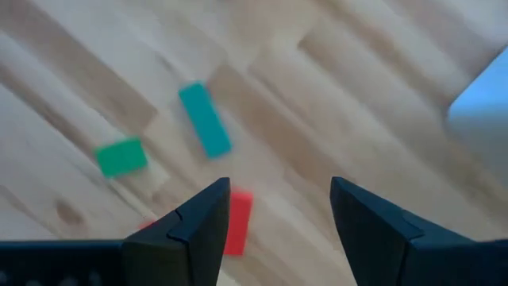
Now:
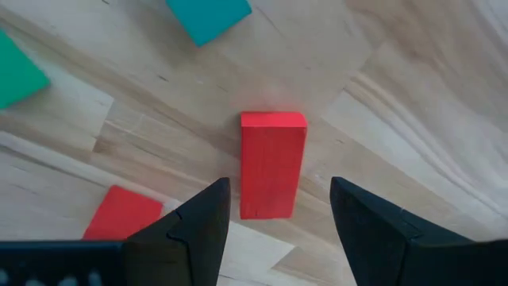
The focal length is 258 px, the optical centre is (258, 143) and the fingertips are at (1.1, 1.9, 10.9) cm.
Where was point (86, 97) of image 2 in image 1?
[159, 173]
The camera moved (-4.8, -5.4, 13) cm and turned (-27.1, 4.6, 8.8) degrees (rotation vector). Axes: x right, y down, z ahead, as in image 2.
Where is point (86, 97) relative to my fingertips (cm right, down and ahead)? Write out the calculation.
In image 1: (159, 173)
Lens distortion: small, but the shift is too small to rely on once the turn is undone
Depth by eye ≈ 11.6 cm
Right of the camera ≈ -7.9 cm
Down from the camera ≈ -2.1 cm
Offset = (right, down, depth) − fingertips = (-7.9, -2.1, 11.6) − (1.1, 1.9, 10.9) = (-9.0, -4.0, 0.7) cm
Between the fingers? no
